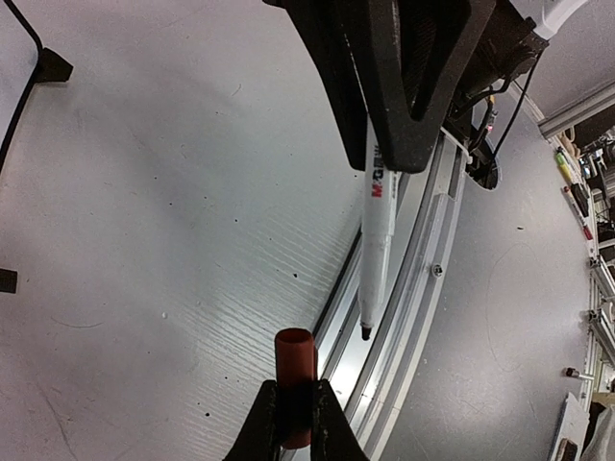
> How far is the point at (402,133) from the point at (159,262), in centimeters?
16.7 centimeters
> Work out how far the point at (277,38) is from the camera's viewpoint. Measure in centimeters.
29.4 centimeters
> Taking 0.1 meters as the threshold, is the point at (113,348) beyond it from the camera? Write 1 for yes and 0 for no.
1
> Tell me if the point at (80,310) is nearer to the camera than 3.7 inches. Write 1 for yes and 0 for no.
0
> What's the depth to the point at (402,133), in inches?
3.3 inches
